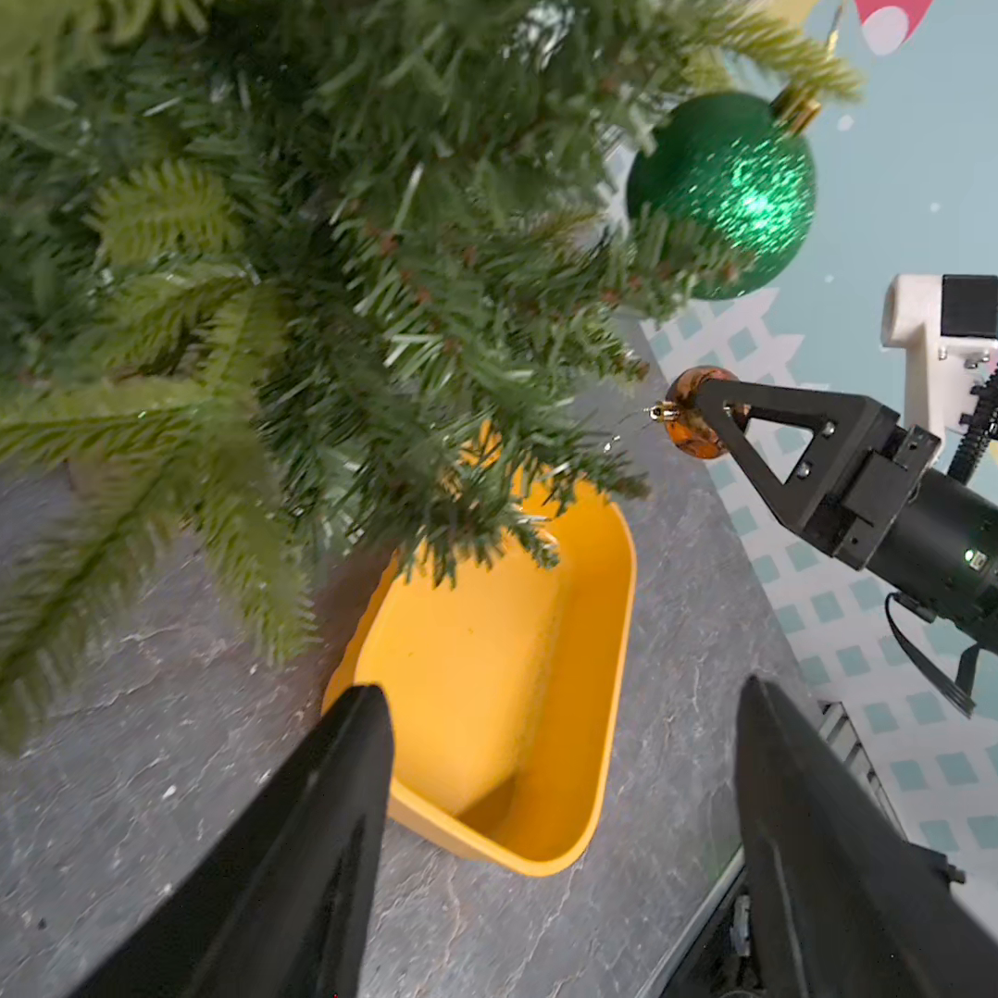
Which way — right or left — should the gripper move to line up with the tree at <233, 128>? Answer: Left.
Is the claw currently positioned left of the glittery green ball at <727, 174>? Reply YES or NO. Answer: YES.
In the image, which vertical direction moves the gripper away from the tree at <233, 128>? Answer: Down.
